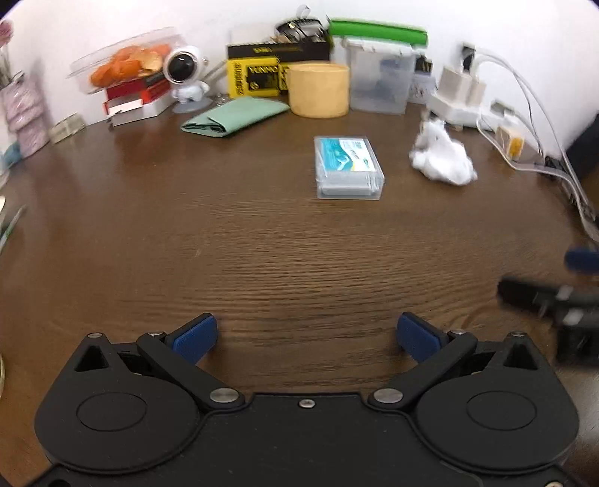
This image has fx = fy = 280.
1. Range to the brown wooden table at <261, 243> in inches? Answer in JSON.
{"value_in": 7.6}
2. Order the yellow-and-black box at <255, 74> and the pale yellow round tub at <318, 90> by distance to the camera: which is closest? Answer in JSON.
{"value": "pale yellow round tub"}
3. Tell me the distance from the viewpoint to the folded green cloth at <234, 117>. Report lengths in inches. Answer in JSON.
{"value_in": 12.9}
